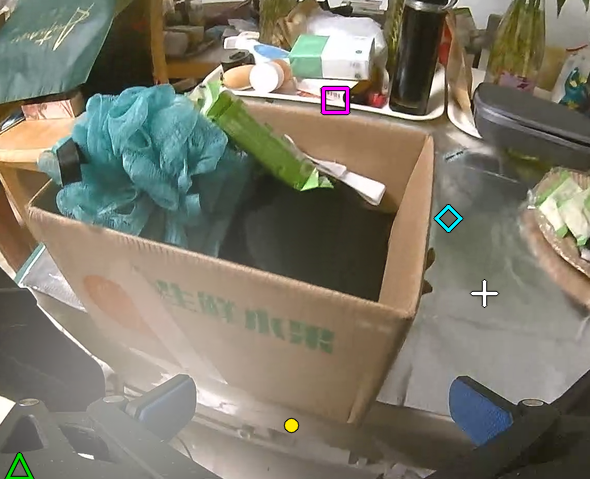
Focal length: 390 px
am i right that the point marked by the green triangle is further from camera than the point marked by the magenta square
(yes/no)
No
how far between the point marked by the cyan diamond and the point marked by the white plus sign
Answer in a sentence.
Measured in 3D, the distance from the point marked by the cyan diamond to the point marked by the white plus sign is 115 mm.
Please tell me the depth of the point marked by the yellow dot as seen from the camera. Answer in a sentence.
The camera sees the point marked by the yellow dot at a depth of 303 mm.
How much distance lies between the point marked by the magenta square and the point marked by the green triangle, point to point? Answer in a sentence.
The real-world distance between the point marked by the magenta square and the point marked by the green triangle is approximately 663 mm.
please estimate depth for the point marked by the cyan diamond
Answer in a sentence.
The point marked by the cyan diamond lies at roughly 457 mm from the camera.
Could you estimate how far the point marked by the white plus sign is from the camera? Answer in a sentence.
From the viewpoint of this photo, the point marked by the white plus sign is 380 mm away.
